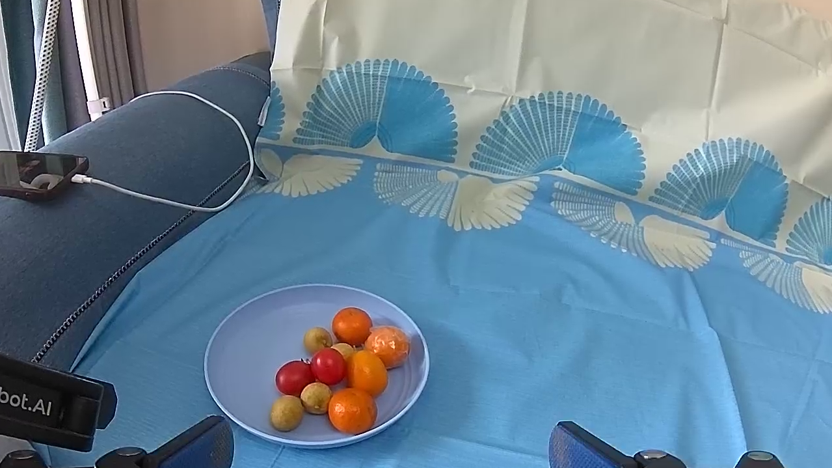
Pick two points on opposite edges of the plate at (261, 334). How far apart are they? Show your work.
Physical span ≈ 19.7 cm
Opposite edges: (204, 366), (429, 366)
Span in the image = 429 - 204 = 225 px
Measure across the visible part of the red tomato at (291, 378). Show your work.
Physical span ≈ 3.4 cm
Opposite edges: (279, 391), (308, 363)
Span in the image = sqrt((308 - 279)^2 + (391 - 363)^2) = 40 px
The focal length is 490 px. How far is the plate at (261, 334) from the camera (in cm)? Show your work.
Distance from the camera = focal length * physical span / span in the image = 490 * 19.7 / 225 = 42.9 cm
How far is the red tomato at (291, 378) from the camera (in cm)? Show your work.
Distance from the camera = focal length * physical span / span in the image = 490 * 3.4 / 40 = 41.6 cm
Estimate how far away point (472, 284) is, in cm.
55.3
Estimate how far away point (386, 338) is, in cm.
43.1
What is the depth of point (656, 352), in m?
0.467
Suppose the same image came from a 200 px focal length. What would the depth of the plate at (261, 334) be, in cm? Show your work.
Distance from the camera = focal length * physical span / span in the image = 200 * 19.7 / 225 = 17.5 cm
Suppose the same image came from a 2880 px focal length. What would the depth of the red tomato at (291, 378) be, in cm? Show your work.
Distance from the camera = focal length * physical span / span in the image = 2880 * 3.4 / 40 = 244.8 cm
